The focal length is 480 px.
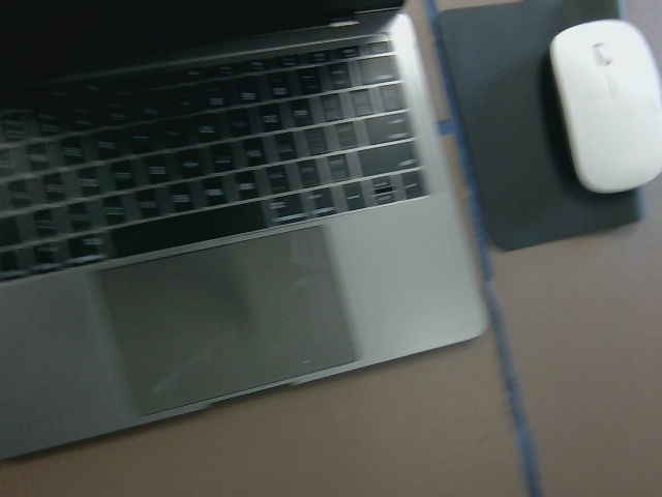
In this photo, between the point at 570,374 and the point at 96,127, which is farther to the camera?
the point at 570,374

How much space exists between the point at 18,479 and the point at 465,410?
261mm

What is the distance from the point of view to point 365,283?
292 millimetres

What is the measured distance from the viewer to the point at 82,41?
263 mm

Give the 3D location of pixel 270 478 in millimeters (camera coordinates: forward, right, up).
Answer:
(283, -36, -134)

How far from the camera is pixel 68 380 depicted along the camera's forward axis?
268 mm

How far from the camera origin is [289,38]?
0.959 ft

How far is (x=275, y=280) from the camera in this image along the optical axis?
285mm

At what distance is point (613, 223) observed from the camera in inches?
12.72

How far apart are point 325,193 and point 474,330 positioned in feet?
0.415

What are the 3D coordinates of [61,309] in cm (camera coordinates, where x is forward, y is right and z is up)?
(26.9, -15.1, -3.2)

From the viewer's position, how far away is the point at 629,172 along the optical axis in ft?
1.023

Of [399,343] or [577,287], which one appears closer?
[399,343]

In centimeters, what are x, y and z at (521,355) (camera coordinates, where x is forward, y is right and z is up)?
(30.9, 12.2, -6.7)

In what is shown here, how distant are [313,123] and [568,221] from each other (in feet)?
0.586

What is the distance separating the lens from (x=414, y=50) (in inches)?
11.96

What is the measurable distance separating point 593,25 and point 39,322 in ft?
1.260

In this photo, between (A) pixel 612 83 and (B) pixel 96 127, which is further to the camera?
(A) pixel 612 83

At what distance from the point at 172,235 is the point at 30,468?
0.150m

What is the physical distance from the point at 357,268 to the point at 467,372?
0.096 meters

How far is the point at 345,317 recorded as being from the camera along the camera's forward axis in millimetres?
290
